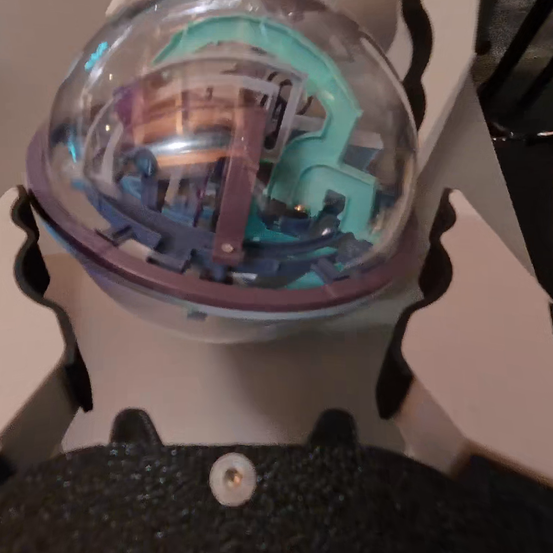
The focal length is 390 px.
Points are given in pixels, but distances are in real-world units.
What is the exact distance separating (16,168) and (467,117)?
33.6 centimetres

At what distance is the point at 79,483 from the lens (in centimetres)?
5.2

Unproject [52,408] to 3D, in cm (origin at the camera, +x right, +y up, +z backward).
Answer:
(-3.8, -2.1, -6.6)

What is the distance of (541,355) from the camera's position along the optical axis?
79 millimetres

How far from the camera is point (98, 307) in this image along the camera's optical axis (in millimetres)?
247

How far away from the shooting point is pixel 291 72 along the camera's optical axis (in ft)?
0.356

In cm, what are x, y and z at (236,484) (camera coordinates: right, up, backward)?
(-0.6, -2.7, -5.8)

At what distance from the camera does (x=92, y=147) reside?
0.105 metres

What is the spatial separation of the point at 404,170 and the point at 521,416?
3.29 inches

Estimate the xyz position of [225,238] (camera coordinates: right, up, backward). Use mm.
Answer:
(-14, 11, -102)

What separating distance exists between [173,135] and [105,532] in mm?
87

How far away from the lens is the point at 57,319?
0.245ft

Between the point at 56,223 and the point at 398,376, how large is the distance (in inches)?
3.72

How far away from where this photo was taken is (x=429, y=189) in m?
0.249

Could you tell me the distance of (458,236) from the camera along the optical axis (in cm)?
10.6

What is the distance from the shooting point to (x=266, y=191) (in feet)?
0.350
